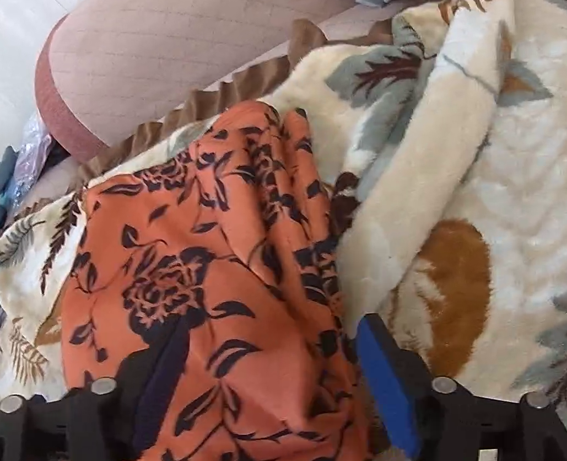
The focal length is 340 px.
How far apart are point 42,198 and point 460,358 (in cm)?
62.1

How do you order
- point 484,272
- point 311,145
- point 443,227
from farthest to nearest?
point 311,145 > point 443,227 > point 484,272

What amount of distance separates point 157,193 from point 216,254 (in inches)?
3.98

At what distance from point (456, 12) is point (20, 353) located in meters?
0.626

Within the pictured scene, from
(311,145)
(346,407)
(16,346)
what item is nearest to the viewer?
(346,407)

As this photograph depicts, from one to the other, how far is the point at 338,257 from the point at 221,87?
0.226 m

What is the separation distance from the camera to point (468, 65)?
0.198 m

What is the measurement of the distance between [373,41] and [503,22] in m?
0.118

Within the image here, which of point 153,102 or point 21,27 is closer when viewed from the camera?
point 153,102

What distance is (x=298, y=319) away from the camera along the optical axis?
166 millimetres

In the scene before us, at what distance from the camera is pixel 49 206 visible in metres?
0.426

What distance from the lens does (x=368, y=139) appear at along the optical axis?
21.8 cm

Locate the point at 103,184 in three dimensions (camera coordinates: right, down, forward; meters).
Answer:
(-0.166, -0.043, 0.283)

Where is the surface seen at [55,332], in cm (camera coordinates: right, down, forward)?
(-25.9, 11.7, 31.3)

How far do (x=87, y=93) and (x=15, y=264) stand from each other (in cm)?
31.6

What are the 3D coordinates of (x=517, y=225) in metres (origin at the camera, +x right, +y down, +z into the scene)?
(0.135, -0.002, 0.164)

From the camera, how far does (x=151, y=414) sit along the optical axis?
0.245ft

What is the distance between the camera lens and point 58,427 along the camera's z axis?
5.9 centimetres

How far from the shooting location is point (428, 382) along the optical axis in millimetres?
77

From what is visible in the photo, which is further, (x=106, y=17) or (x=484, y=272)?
(x=106, y=17)

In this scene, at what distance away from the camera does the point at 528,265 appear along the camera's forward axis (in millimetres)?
152

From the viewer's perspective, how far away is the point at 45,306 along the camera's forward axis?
14.10 inches
